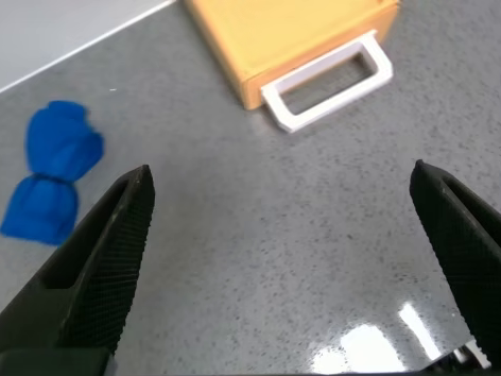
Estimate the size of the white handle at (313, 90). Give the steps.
Actual size ≈ 14.8 cm
Edge pixels: (272, 112), (384, 54)
Size in pixels = √((384 − 272)² + (112 − 54)²) = 126 px
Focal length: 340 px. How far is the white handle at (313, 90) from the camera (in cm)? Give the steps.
Depth = focal length × actual size ÷ size in pixels = 340 × 14.8 ÷ 126 = 39.9 cm
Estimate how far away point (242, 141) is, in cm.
43.4
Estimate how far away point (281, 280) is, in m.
0.394
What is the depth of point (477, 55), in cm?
42.9
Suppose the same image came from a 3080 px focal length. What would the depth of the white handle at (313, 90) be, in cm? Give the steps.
Depth = focal length × actual size ÷ size in pixels = 3080 × 14.8 ÷ 126 = 361.8 cm
